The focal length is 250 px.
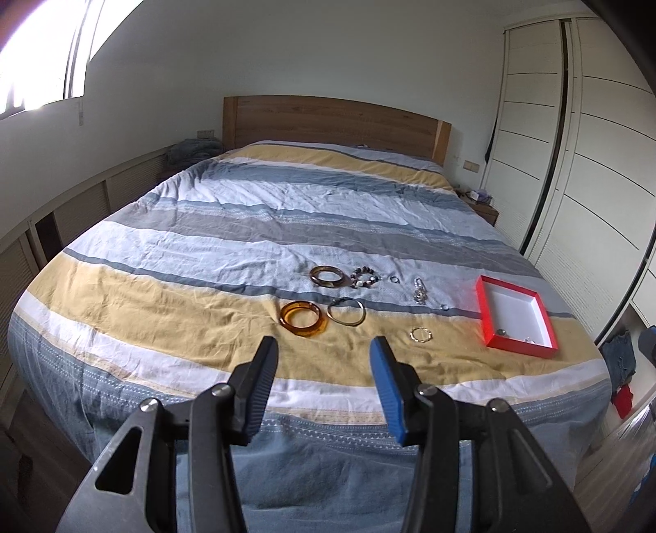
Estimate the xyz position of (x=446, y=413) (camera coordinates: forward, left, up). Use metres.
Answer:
(0.062, -0.037, -0.042)

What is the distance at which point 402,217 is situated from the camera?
922mm

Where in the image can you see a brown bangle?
(327,275)

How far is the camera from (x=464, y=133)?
67.32 inches

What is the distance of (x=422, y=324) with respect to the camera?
46.3 centimetres

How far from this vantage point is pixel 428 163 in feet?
5.401

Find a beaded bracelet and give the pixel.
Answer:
(364, 277)

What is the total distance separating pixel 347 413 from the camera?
296 millimetres

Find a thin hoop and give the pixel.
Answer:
(346, 311)

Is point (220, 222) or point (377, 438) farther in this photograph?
point (220, 222)

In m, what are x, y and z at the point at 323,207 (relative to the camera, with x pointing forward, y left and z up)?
(0.903, 0.003, 0.251)

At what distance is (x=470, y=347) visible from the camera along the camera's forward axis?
0.414 meters

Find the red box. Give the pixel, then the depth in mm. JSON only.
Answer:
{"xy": [483, 304], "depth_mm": 496}

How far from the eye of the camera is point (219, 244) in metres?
0.604

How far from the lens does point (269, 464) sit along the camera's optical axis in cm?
20.5

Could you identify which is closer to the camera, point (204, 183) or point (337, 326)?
point (337, 326)

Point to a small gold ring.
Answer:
[421, 335]

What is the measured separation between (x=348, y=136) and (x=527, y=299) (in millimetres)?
1730

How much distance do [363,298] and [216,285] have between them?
0.298m

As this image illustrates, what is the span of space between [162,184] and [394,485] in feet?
4.064

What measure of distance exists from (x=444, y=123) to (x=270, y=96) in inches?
55.72

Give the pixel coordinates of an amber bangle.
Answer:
(303, 318)

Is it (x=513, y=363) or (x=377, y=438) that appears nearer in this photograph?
(x=377, y=438)
